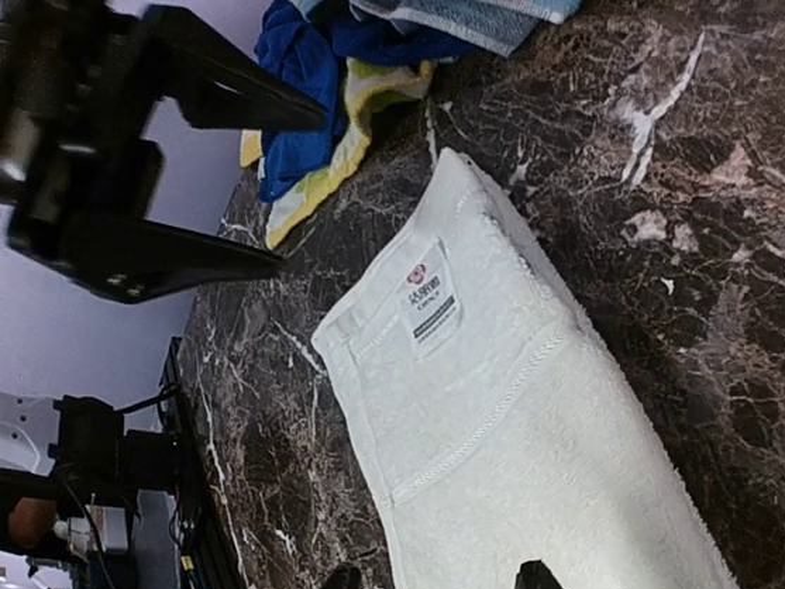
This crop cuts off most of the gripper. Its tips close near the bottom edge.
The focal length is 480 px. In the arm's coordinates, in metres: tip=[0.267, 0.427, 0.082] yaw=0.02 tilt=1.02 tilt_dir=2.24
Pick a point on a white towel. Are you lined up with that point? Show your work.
White towel: at (509, 450)
Going straight down, the gripper lands at: (558, 555)
Gap right in the image ≈ -0.017 m
Gap up in the image ≈ 0.032 m
Image right, in the arm's axes = (cos(yaw), sin(yaw)) = (cos(0.02), sin(0.02)) = (1.000, 0.020)
Image up, in the arm's axes = (-sin(yaw), cos(yaw)) = (-0.020, 1.000)
Move = gap right × image right + gap up × image up = -0.017 × (1.000, 0.020) + 0.032 × (-0.020, 1.000) = (-0.018, 0.032) m
Target = tip + move = (0.267, 0.427) + (-0.018, 0.032) = (0.249, 0.459) m
Distance to move = √((-0.018)² + 0.032²) = 0.037 m
Lined up (within 0.02 m)? 0.037 ≥ 0.02, so no
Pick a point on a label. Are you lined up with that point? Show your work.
Label: at (430, 306)
Going straight down, the gripper lands at: (558, 555)
Gap right in the image ≈ -0.055 m
Gap up in the image ≈ 0.092 m
Image right, in the arm's axes = (cos(yaw), sin(yaw)) = (cos(0.02), sin(0.02)) = (1.000, 0.020)
Image up, in the arm's axes = (-sin(yaw), cos(yaw)) = (-0.020, 1.000)
Move = gap right × image right + gap up × image up = -0.055 × (1.000, 0.020) + 0.092 × (-0.020, 1.000) = (-0.057, 0.091) m
Target = tip + move = (0.267, 0.427) + (-0.057, 0.091) = (0.210, 0.518) m
Distance to move = √((-0.057)² + 0.091²) = 0.107 m
Lined up (within 0.02 m)? 0.107 ≥ 0.02, so no
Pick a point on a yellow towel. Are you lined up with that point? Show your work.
Yellow towel: at (374, 88)
Going straight down, the gripper lands at: (558, 555)
Gap right in the image ≈ -0.082 m
Gap up in the image ≈ 0.226 m
Image right, in the arm's axes = (cos(yaw), sin(yaw)) = (cos(0.02), sin(0.02)) = (1.000, 0.020)
Image up, in the arm's axes = (-sin(yaw), cos(yaw)) = (-0.020, 1.000)
Move = gap right × image right + gap up × image up = -0.082 × (1.000, 0.020) + 0.226 × (-0.020, 1.000) = (-0.087, 0.224) m
Target = tip + move = (0.267, 0.427) + (-0.087, 0.224) = (0.180, 0.651) m
Distance to move = √((-0.087)² + 0.224²) = 0.240 m
Lined up (within 0.02 m)? 0.240 ≥ 0.02, so no
